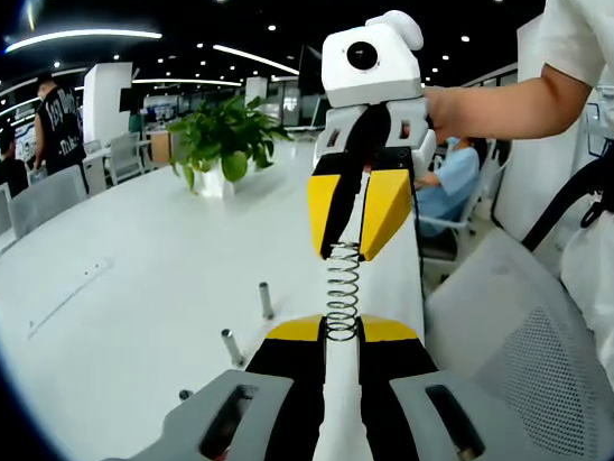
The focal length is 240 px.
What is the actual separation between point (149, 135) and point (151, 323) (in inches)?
194.68

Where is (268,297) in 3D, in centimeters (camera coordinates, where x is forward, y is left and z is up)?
(29.4, 5.1, -8.6)

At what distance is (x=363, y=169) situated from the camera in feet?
0.518

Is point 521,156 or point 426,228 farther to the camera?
point 521,156

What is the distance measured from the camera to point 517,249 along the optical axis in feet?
0.636

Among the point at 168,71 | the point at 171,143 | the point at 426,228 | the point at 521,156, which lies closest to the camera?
the point at 426,228

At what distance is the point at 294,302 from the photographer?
339 millimetres

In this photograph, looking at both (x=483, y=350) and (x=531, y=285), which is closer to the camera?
(x=531, y=285)

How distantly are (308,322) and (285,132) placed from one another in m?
0.649

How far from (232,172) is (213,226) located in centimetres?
16.4

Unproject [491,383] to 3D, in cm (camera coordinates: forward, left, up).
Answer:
(14.9, -17.9, -16.3)

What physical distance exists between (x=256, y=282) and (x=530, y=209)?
2.969m

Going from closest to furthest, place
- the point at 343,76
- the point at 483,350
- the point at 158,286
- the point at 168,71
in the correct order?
1. the point at 343,76
2. the point at 483,350
3. the point at 158,286
4. the point at 168,71

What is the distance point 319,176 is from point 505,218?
3379mm

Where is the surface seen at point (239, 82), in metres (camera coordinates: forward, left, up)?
(5.408, 1.980, 3.965)

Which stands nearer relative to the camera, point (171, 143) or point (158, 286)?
point (158, 286)

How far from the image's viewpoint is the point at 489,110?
7.29 inches

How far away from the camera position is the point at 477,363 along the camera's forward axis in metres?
0.181

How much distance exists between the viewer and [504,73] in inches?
85.23

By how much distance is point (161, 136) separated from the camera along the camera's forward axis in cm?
381.6

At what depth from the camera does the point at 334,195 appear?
0.426 ft

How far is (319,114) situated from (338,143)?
6.292ft

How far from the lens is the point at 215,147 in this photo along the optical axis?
564mm
